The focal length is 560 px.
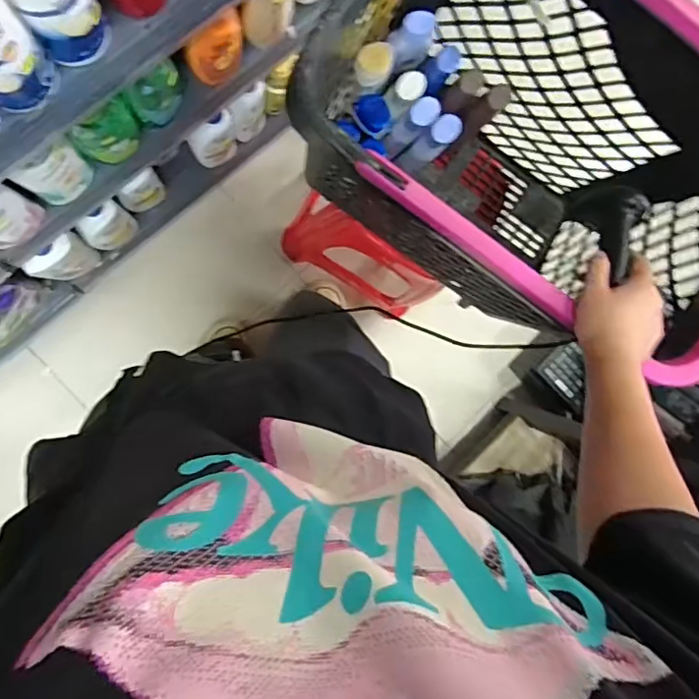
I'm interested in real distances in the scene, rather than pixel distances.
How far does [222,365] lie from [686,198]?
26.55 inches

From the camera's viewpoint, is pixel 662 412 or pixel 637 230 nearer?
pixel 637 230

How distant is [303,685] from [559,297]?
1.547 feet

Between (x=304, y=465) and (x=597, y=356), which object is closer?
(x=304, y=465)

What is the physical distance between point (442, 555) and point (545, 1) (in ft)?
2.254

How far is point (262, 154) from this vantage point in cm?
122.6

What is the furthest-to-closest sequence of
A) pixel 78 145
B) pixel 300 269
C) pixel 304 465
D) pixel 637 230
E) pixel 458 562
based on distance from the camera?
pixel 300 269
pixel 637 230
pixel 78 145
pixel 304 465
pixel 458 562

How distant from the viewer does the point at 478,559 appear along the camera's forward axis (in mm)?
286

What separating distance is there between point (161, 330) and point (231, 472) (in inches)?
45.15

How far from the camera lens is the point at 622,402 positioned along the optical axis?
1.768ft

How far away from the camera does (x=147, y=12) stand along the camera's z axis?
0.571 m

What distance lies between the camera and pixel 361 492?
1.143 feet

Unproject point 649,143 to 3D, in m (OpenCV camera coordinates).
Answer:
(0.432, -0.300, 0.800)

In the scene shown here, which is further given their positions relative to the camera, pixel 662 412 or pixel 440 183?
pixel 662 412

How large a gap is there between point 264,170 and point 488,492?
893 millimetres

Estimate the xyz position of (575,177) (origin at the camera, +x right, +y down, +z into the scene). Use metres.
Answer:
(0.387, -0.298, 0.952)

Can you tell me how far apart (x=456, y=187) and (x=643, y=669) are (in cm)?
85.2

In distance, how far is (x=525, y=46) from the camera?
0.746m

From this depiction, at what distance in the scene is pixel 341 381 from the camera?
1.737 feet

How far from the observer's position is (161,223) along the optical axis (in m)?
1.253

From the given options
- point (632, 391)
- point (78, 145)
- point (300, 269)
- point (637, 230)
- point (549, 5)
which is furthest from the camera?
point (300, 269)

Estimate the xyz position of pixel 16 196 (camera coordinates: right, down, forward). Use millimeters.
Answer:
(-474, -218, 758)

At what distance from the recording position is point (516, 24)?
2.358ft
